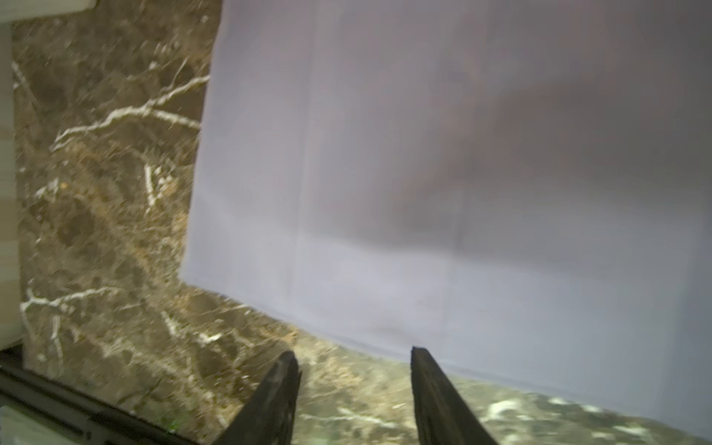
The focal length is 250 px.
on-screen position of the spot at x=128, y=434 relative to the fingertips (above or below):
below
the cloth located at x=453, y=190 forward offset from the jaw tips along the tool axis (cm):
10.2
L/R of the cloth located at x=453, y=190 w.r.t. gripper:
right
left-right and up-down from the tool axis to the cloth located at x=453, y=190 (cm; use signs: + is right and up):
6.8, 2.8
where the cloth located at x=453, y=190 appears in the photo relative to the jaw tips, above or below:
above
